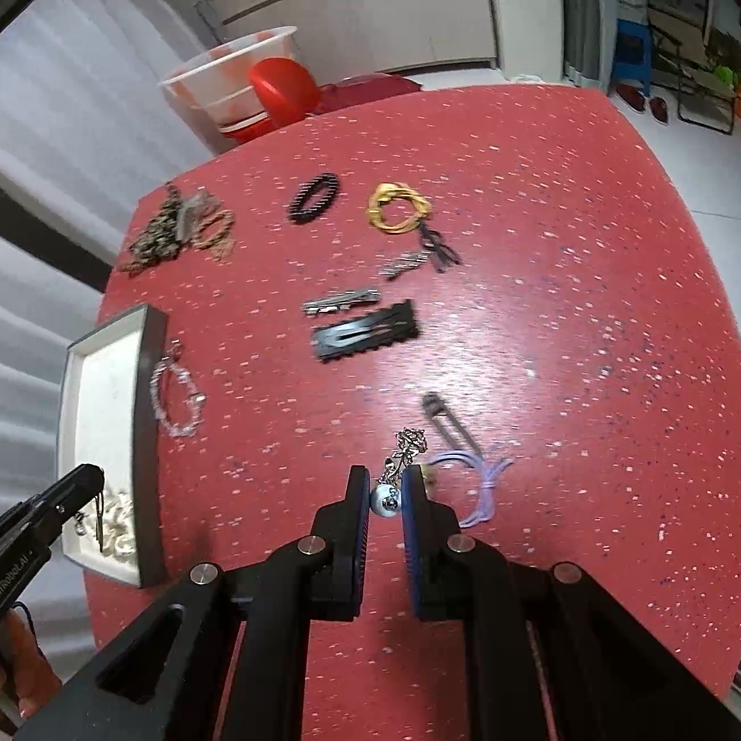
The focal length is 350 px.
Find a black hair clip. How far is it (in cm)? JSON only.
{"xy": [390, 325], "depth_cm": 25.2}
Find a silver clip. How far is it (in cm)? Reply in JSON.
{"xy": [336, 302], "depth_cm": 27.1}
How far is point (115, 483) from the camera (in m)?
0.30
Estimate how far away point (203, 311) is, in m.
0.32
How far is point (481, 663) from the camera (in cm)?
4.1
